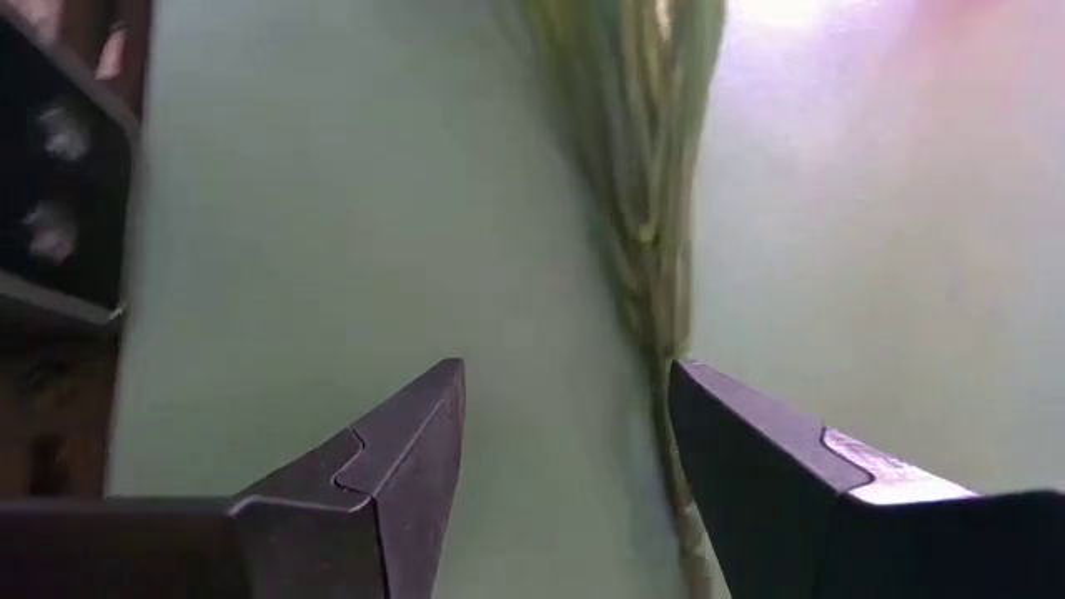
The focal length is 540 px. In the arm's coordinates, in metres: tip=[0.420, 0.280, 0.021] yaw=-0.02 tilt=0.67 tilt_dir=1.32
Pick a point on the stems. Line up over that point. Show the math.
Stems: pixel (641, 250)
Going straight down, the gripper lands at: (555, 397)
Error right in the image ~ 0.020 m
Error up in the image ~ 0.035 m
Image right, in the arm's axes = (cos(yaw), sin(yaw)) = (cos(-0.02), sin(-0.02)) = (1.000, -0.020)
Image up, in the arm's axes = (-sin(yaw), cos(yaw)) = (0.020, 1.000)
Move = error right * image right + error up * image up = 0.020 * (1.000, -0.020) + 0.035 * (0.020, 1.000) = (0.021, 0.035) m
Target = tip + move = (0.420, 0.280) + (0.021, 0.035) = (0.441, 0.315) m
Distance to move = sqrt(0.021**2 + 0.035**2) = 0.041 m
Lined up to begin with (within 0.02 m)? 0.041 >= 0.02, so no
